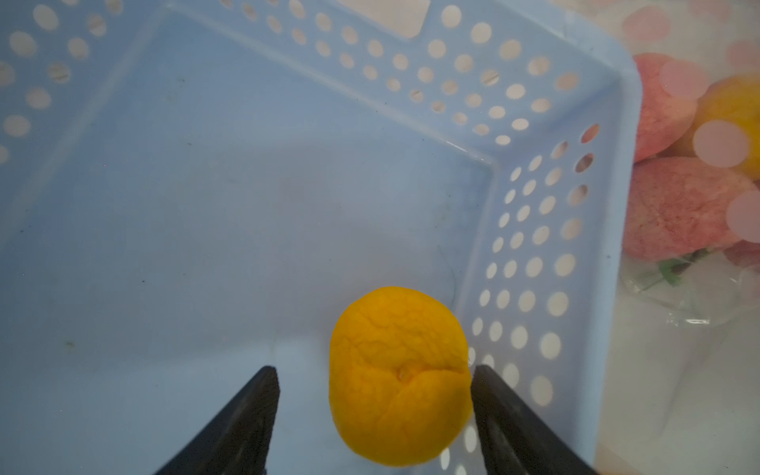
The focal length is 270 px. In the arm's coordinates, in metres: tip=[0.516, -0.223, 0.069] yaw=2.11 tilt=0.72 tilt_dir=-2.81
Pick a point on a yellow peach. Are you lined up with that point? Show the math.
Yellow peach: at (398, 379)
Going straight down, the gripper lands at: (376, 380)
Gap right in the image: about 0.009 m
Gap up in the image: about 0.001 m
Image right, in the arm's axes = (cos(yaw), sin(yaw)) = (cos(2.11), sin(2.11)) = (-0.513, 0.858)
Image up, in the arm's axes = (-sin(yaw), cos(yaw)) = (-0.858, -0.513)
Move = gap right * image right + gap up * image up = 0.009 * (-0.513, 0.858) + 0.001 * (-0.858, -0.513) = (-0.005, 0.007) m
Target = tip + move = (0.516, -0.223) + (-0.005, 0.007) = (0.511, -0.216) m
Length of the move = sqrt((-0.005)^2 + 0.007^2) = 0.009 m
Lined up (within 0.02 m)? 0.009 < 0.02, so yes
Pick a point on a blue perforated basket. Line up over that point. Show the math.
Blue perforated basket: at (624, 165)
Going straight down, the gripper lands at: (376, 380)
Gap right in the image: about 0.094 m
Gap up in the image: about 0.075 m
Image right, in the arm's axes = (cos(yaw), sin(yaw)) = (cos(2.11), sin(2.11)) = (-0.513, 0.858)
Image up, in the arm's axes = (-sin(yaw), cos(yaw)) = (-0.858, -0.513)
Move = gap right * image right + gap up * image up = 0.094 * (-0.513, 0.858) + 0.075 * (-0.858, -0.513) = (-0.113, 0.042) m
Target = tip + move = (0.516, -0.223) + (-0.113, 0.042) = (0.403, -0.181) m
Length of the move = sqrt((-0.113)^2 + 0.042^2) = 0.121 m
Lined up before the move (within 0.02 m)? 0.121 >= 0.02, so no
